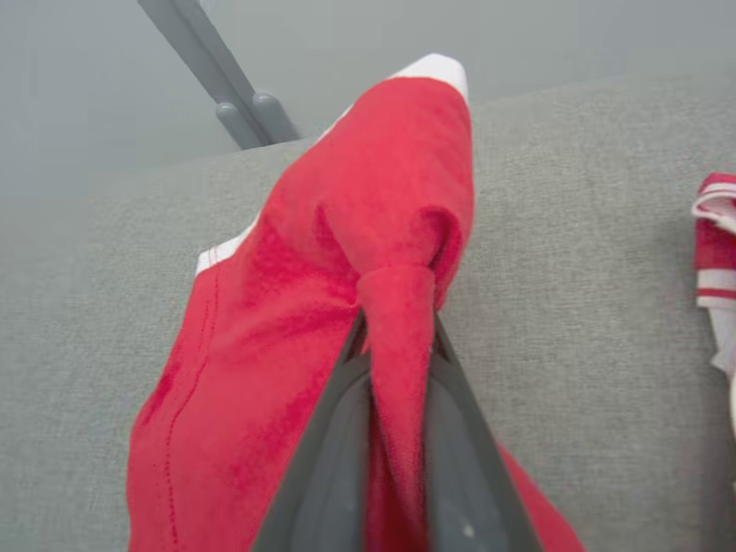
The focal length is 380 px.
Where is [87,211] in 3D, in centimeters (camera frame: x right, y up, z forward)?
(-24.2, 5.5, 32.6)

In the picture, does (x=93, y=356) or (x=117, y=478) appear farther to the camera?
(x=93, y=356)

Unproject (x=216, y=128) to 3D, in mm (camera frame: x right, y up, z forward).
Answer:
(-255, 248, 637)

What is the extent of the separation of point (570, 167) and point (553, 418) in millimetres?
142

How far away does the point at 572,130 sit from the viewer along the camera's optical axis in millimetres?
231

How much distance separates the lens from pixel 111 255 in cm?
28.1

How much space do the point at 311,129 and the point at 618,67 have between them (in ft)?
1.482

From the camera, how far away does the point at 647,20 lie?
1.398 feet

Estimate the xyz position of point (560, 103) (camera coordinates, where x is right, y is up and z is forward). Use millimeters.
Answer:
(130, 117, 248)

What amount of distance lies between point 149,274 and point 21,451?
0.412 feet

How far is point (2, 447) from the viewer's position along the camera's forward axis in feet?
0.735

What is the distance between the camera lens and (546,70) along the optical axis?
1.631 ft

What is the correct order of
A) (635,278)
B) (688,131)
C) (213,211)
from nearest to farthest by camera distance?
1. (635,278)
2. (688,131)
3. (213,211)

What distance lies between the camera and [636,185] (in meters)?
0.196

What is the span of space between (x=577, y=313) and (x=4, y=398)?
34.8cm

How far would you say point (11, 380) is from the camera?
24.7cm

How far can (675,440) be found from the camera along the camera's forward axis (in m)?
0.140

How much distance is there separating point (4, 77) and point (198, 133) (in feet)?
0.964

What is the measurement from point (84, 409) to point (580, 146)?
332 millimetres

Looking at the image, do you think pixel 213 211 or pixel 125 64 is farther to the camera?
pixel 125 64

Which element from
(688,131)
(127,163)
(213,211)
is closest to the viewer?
(688,131)

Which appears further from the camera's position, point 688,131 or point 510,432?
point 688,131

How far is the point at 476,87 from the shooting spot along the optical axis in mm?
524
